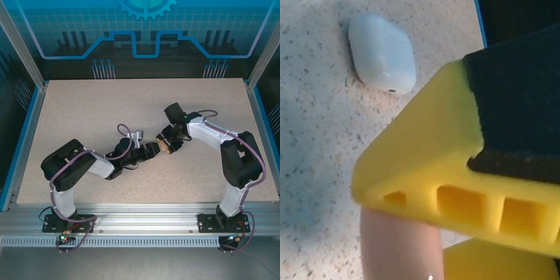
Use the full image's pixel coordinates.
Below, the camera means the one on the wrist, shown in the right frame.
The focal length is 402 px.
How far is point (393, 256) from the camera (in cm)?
9.3
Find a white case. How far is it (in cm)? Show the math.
Location: (382, 52)
Opposite edges: (374, 14), (389, 91)
Size in pixels = sqrt((389 - 374)^2 + (91 - 14)^2) = 78 px
True size ≈ 4.4 cm
Depth = focal length * true size / size in pixels = 402 * 4.4 / 78 = 22.7 cm
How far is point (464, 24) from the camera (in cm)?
50.0
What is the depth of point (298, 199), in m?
0.173
